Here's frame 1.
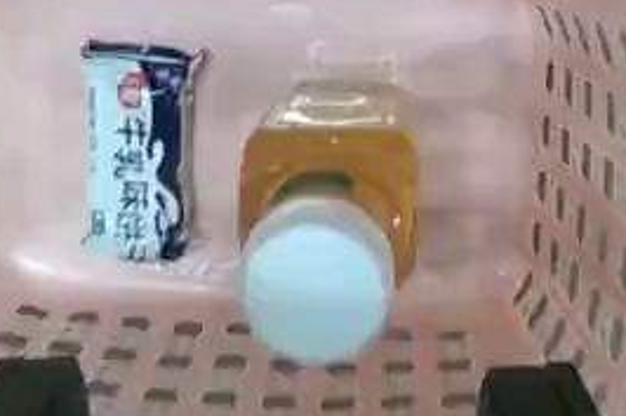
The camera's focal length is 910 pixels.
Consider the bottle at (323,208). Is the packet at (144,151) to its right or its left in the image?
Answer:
left
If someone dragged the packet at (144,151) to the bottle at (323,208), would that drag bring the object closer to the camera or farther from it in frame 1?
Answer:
closer
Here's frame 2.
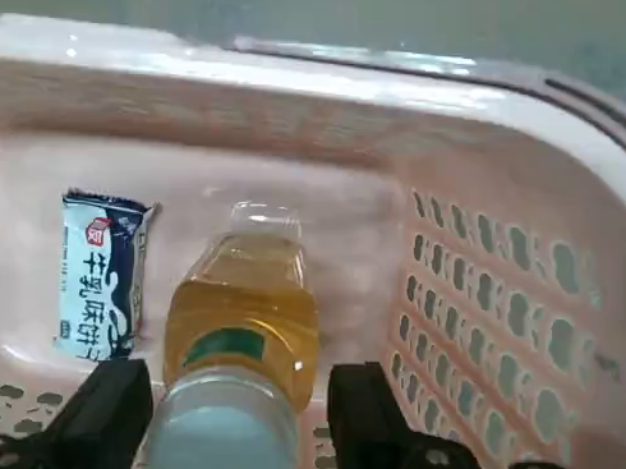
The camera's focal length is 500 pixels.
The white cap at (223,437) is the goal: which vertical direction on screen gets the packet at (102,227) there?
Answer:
down
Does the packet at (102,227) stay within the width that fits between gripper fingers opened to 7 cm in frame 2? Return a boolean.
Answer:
true
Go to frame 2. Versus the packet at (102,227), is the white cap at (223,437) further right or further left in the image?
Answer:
right
